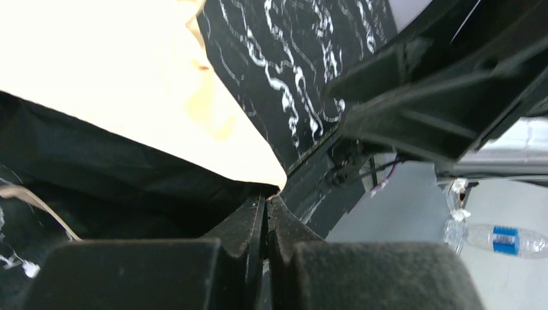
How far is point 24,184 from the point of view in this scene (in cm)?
20.6

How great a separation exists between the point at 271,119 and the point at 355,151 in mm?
176

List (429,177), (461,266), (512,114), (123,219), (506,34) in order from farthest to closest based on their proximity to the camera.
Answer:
(429,177) → (123,219) → (512,114) → (506,34) → (461,266)

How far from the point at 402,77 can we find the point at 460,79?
0.183ft

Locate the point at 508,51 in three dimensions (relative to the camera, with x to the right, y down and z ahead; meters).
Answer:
(0.118, -0.052, 0.135)

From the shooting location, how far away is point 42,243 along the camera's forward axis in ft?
0.701

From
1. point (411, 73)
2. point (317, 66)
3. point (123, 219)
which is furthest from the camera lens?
point (317, 66)

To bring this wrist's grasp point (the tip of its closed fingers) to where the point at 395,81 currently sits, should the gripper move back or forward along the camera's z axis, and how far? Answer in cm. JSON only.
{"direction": "forward", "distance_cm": 5.1}

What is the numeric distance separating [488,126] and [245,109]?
0.785 feet

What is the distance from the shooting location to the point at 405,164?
1.964ft

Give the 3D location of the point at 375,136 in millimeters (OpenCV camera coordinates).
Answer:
(67, -13, 175)

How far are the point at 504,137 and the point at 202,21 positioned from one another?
0.410m

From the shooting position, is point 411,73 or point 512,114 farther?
point 411,73

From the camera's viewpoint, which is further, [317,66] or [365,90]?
[317,66]

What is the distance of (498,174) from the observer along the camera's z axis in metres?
0.635

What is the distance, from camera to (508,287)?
6.536 feet

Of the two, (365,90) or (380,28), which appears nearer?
(365,90)

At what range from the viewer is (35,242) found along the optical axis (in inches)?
8.31

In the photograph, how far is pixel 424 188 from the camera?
657 mm

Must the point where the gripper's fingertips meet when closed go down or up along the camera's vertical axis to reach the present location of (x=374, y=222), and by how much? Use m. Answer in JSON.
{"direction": "down", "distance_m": 0.102}

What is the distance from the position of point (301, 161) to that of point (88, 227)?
263mm

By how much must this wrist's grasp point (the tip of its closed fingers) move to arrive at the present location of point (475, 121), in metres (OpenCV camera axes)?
(0.126, -0.039, 0.015)

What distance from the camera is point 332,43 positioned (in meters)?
0.446

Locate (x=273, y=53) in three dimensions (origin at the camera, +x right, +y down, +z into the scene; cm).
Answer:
(0.6, -13.6, 36.6)

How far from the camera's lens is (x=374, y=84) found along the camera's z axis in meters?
0.199

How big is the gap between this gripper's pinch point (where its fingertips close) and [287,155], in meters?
0.232

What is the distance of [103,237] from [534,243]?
0.817 m
